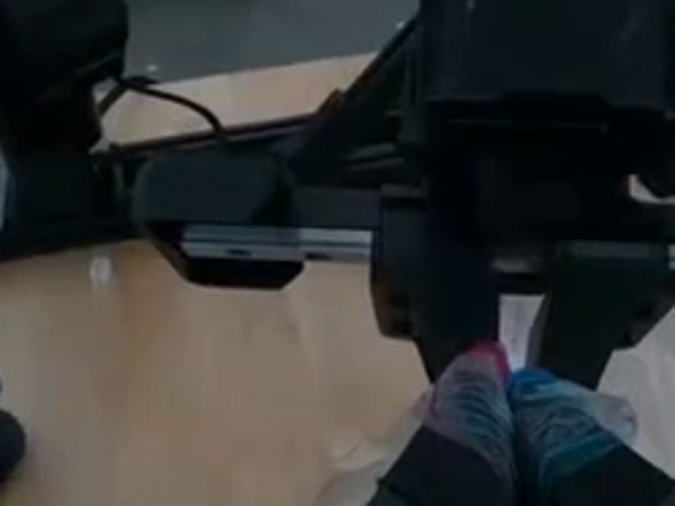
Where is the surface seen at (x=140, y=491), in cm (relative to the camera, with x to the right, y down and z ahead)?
(-8.3, 10.2, 38.6)

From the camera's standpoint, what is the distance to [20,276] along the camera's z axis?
510 mm

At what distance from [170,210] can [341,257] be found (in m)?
0.045

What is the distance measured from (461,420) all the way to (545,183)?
0.393 feet

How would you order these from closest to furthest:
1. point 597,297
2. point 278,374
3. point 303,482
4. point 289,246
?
1. point 597,297
2. point 289,246
3. point 303,482
4. point 278,374

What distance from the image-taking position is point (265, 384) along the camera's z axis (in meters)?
0.428

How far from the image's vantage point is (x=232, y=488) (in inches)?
15.05

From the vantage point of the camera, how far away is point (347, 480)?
1.248ft

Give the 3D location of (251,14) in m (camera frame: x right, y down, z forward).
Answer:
(-0.236, -0.677, 2.551)

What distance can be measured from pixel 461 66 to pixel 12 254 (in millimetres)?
412

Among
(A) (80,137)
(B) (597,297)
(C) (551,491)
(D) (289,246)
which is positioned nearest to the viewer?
(C) (551,491)

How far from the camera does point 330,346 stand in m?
0.445

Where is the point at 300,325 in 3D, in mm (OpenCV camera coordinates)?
(-17, 37, 459)

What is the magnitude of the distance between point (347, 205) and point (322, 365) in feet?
0.731

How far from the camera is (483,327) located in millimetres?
199

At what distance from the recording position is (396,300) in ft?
0.681

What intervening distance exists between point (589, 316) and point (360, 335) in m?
0.261

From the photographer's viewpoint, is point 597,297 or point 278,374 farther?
point 278,374

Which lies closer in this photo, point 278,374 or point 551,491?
point 551,491

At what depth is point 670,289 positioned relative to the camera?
0.193 meters

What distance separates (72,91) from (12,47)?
0.160 feet

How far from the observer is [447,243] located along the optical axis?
0.661 ft

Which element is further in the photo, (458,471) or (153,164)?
(153,164)
